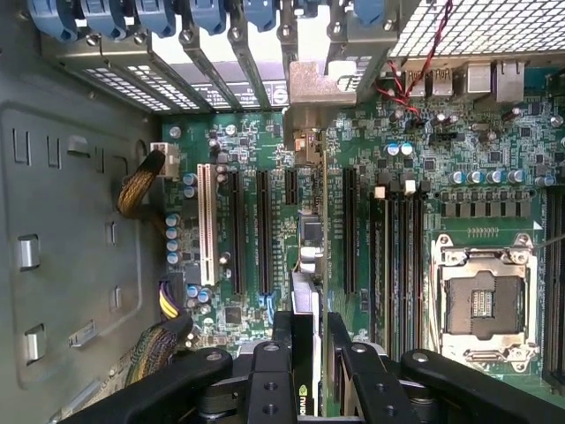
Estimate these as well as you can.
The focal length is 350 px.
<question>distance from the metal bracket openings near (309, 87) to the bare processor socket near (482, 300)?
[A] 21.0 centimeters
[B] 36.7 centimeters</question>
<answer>[A] 21.0 centimeters</answer>
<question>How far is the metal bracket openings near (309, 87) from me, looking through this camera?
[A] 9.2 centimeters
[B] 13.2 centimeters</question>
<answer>[B] 13.2 centimeters</answer>
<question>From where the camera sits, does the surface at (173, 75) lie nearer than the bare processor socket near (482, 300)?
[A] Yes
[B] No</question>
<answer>[A] Yes</answer>
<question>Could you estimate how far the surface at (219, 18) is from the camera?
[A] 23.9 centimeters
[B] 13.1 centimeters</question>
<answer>[B] 13.1 centimeters</answer>
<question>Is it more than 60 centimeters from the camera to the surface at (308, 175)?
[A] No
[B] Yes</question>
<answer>[A] No</answer>
